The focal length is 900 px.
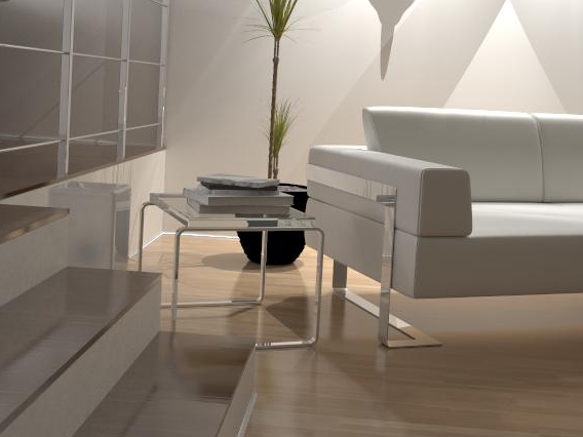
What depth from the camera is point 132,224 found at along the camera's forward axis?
4.04 metres

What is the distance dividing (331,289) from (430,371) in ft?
3.31

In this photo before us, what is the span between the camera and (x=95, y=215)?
2.50 m

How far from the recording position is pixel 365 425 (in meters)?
2.20

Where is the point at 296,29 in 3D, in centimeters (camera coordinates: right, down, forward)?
(2, -95, 447)

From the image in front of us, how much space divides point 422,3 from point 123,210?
2.37m

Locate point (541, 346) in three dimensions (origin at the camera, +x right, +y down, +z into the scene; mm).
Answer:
(808, 409, 2967)

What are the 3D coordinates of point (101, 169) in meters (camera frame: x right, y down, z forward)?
(-0.74, -0.19, 3.46)

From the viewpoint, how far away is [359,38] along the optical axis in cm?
445

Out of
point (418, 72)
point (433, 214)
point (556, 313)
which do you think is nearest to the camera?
point (433, 214)

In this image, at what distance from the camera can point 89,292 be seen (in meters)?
2.07

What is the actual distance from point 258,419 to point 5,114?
9.84 ft

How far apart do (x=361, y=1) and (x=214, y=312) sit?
1.99 metres

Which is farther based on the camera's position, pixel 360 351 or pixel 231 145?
pixel 231 145

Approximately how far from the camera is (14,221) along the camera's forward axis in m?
2.08

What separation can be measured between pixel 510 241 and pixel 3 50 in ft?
9.78

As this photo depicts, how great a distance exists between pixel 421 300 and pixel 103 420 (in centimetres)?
198

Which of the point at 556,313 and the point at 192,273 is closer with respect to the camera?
the point at 556,313

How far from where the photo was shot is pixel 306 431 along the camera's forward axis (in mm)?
2139

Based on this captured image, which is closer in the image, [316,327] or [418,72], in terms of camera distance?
[316,327]

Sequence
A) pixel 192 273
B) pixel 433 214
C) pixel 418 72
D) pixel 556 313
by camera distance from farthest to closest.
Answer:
pixel 418 72 → pixel 192 273 → pixel 556 313 → pixel 433 214

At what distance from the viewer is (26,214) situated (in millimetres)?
2178

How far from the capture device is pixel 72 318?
185cm
